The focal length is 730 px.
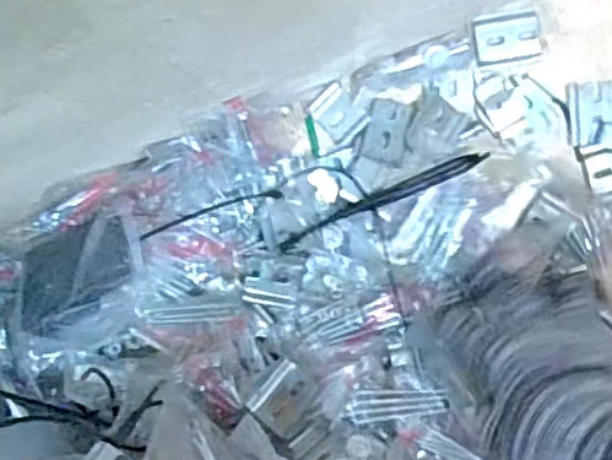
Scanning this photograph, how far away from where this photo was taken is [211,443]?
1.358 feet

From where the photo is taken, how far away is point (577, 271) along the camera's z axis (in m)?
0.46

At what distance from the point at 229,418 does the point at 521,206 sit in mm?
223

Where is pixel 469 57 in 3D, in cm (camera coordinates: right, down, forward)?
(10.3, -10.9, 46.2)

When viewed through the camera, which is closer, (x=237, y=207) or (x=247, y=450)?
(x=247, y=450)

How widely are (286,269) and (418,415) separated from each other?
4.82 inches

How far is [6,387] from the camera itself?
0.43 metres

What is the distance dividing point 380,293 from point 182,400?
5.49 inches

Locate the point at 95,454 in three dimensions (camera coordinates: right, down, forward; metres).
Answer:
(-0.115, 0.122, 0.400)

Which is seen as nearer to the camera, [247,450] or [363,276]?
[247,450]

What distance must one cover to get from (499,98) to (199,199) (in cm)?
20.1

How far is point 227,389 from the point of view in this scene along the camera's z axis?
440 mm

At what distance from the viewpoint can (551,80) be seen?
0.46 meters

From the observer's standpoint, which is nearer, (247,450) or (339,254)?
(247,450)

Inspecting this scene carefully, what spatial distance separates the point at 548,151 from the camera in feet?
1.52

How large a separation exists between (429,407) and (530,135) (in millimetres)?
182

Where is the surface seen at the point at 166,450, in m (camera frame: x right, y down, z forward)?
(-0.075, 0.118, 0.393)

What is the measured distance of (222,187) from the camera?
465 millimetres

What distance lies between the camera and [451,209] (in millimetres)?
457

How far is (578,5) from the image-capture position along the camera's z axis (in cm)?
46.1

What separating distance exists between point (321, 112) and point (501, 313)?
17.0 cm
